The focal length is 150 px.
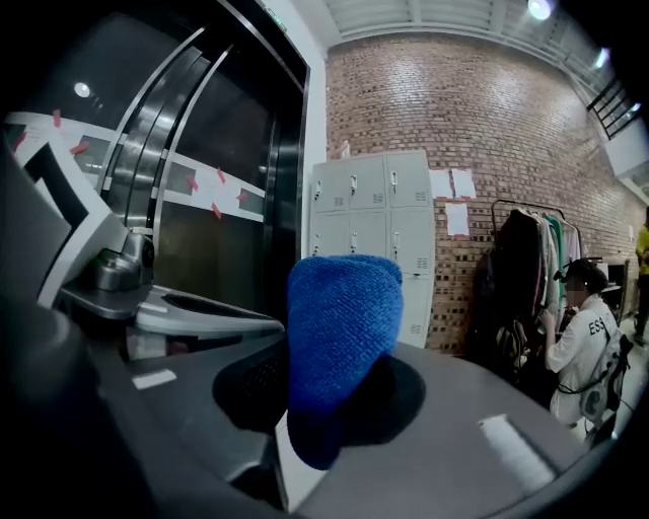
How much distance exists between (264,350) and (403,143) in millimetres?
1906

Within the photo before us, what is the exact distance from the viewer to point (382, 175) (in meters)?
0.980

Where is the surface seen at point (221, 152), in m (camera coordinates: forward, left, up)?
(0.686, 0.599, 0.612)

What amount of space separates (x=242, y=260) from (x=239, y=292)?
0.206m

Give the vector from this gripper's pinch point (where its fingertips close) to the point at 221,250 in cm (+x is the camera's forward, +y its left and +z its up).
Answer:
(65.9, 57.2, 9.1)

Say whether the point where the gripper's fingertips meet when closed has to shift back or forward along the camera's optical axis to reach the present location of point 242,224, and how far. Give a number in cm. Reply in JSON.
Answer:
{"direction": "forward", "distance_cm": 78.3}

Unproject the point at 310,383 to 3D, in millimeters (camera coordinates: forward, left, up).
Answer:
(68, 7, -67)

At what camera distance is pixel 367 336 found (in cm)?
6.9

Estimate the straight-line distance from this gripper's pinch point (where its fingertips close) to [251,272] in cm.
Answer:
98.9

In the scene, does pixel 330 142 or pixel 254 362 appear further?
pixel 330 142

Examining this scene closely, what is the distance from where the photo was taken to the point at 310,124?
1.173 meters

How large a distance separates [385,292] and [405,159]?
123.3 centimetres

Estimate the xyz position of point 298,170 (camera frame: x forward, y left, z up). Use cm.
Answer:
(104.1, 19.4, 64.6)

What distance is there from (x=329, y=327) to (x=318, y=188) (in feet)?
4.106

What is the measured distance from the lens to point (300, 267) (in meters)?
0.095

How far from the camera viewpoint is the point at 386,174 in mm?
970

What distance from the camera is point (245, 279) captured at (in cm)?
92.7

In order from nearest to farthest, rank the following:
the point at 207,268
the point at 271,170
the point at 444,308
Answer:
1. the point at 207,268
2. the point at 271,170
3. the point at 444,308

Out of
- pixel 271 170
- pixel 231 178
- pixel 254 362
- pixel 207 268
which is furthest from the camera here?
pixel 271 170

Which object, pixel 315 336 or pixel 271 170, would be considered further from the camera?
pixel 271 170

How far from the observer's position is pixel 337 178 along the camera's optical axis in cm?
111.1

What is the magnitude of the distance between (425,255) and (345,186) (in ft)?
2.469

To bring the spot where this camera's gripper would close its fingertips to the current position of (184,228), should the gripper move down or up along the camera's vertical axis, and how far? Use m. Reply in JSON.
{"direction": "up", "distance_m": 0.191}

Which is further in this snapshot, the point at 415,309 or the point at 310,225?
the point at 310,225

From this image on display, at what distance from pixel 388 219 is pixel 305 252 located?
657 millimetres

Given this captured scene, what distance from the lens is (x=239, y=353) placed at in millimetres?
67

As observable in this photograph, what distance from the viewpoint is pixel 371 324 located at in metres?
0.070
